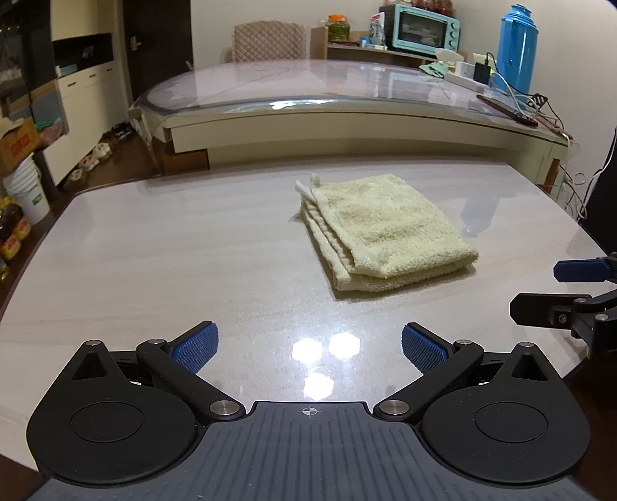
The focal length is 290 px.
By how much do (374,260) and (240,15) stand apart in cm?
176.5

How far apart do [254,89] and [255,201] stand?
224mm

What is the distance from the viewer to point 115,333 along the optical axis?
184 mm

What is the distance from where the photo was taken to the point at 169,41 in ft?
7.191

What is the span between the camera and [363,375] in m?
0.173

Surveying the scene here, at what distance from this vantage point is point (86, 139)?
1843 millimetres

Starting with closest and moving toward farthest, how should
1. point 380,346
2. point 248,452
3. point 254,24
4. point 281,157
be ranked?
point 248,452
point 380,346
point 281,157
point 254,24

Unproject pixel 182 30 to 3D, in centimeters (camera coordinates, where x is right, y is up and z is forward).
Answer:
(-130.9, 234.6, 213.4)

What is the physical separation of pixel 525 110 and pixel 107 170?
255.7cm

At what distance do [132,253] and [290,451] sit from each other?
0.272 metres

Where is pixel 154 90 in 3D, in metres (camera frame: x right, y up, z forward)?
(-0.340, 0.364, 0.500)

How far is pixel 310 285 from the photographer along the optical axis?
0.752 feet

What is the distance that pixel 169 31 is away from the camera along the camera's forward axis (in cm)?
211.3

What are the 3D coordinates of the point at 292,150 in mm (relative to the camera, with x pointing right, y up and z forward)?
(-23, 153, 412)

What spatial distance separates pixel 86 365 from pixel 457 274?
0.273 m

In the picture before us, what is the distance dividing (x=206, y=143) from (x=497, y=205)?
0.418 m

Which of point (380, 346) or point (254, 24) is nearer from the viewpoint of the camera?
point (380, 346)

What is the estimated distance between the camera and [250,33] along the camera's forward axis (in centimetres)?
122.4

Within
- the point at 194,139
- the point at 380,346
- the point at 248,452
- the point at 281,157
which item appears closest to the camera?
the point at 248,452

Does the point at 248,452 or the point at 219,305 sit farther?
the point at 219,305

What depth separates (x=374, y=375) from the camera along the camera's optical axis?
0.565 ft

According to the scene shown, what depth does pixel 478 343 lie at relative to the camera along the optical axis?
7.31 inches

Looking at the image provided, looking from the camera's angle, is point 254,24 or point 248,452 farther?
point 254,24
